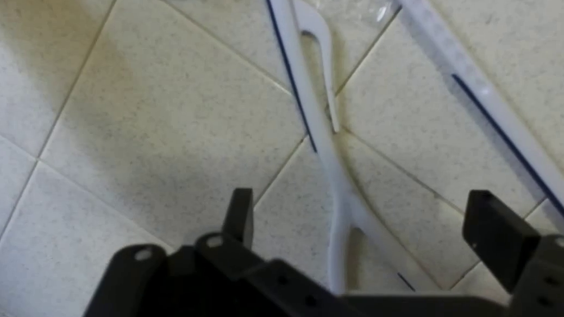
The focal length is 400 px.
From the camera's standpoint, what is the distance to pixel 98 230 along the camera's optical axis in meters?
0.23

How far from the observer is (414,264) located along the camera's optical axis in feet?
0.67

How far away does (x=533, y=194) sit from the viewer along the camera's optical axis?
0.19 m

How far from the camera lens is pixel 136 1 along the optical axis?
0.19 meters

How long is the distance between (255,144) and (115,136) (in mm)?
74

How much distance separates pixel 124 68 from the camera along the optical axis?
0.643 ft

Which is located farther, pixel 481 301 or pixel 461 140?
pixel 461 140

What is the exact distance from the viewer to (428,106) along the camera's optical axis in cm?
18.3

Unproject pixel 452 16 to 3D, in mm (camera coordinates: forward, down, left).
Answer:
(171, -61, -73)

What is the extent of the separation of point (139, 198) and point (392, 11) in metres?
0.16

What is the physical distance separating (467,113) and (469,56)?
2.7 cm

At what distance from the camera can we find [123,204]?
0.715 feet

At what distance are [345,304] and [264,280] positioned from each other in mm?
19

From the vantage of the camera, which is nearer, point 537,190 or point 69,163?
point 537,190

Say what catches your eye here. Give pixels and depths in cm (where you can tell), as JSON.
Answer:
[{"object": "hanger", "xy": [331, 163]}, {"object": "counter", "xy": [175, 88], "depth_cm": 19.5}]

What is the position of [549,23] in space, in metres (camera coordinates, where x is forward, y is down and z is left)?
(0.167, -0.057, -0.112)

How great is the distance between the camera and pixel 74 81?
0.20m

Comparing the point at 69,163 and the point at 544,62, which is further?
the point at 69,163
